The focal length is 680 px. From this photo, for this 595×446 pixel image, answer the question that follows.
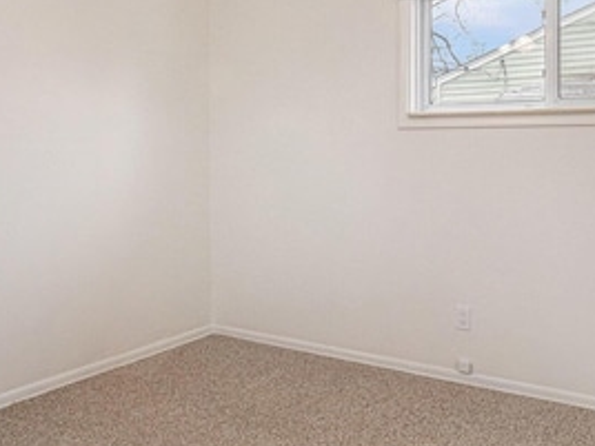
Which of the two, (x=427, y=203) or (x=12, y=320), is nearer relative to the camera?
(x=12, y=320)

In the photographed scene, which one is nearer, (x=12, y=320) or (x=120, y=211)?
(x=12, y=320)

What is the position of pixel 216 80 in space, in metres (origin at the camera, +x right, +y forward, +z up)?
(-0.51, 4.12, 0.89)

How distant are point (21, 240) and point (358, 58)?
1977 millimetres

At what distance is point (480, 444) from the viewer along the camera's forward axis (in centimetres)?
280

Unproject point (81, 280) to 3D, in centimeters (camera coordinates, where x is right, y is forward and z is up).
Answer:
(-109, 331, -28)

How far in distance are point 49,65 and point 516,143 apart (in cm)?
223

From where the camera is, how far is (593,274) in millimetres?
3208

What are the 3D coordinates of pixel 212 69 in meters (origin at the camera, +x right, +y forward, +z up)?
(-0.54, 4.12, 0.96)

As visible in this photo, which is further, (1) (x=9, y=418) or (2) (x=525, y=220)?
(2) (x=525, y=220)

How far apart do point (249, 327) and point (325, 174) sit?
3.48ft

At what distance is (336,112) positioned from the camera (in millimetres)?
3749

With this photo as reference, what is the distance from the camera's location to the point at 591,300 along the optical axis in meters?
3.23

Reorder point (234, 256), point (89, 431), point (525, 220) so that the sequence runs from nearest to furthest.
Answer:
point (89, 431) → point (525, 220) → point (234, 256)

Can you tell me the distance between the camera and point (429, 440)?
281 cm

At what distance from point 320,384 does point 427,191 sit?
110 centimetres

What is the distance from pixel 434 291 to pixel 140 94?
1.86m

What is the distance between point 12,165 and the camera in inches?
114

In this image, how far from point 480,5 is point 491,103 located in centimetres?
50

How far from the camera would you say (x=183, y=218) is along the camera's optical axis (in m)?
3.99

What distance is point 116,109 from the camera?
3.45 m

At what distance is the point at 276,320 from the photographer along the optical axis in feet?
13.3

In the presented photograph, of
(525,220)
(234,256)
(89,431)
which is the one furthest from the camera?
(234,256)
